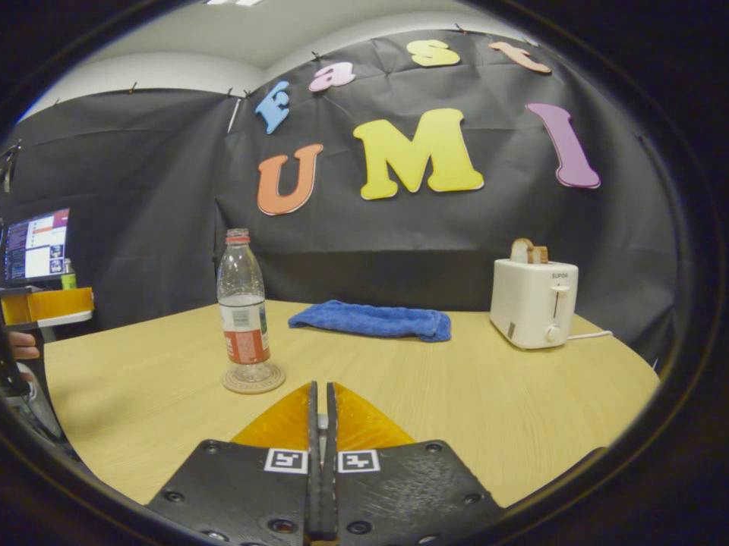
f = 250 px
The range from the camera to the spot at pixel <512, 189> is 489 millimetres.
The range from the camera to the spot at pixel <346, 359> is 375 millimetres.
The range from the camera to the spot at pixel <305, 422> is 89 millimetres.
